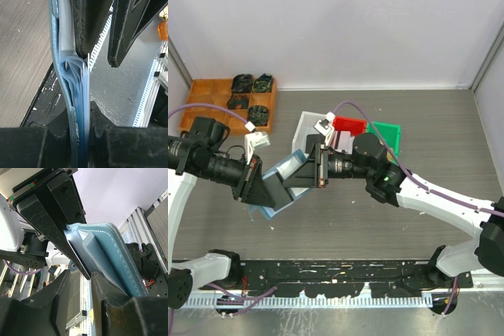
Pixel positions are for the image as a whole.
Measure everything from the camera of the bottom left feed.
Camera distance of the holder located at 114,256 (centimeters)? 11.6 centimeters.
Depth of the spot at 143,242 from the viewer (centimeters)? 56.1 centimeters.
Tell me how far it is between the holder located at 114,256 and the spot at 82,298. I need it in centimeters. 82.1 centimeters.
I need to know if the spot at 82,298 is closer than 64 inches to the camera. Yes.
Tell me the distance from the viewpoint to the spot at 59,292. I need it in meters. 0.087 meters.
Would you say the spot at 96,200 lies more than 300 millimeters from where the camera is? Yes.
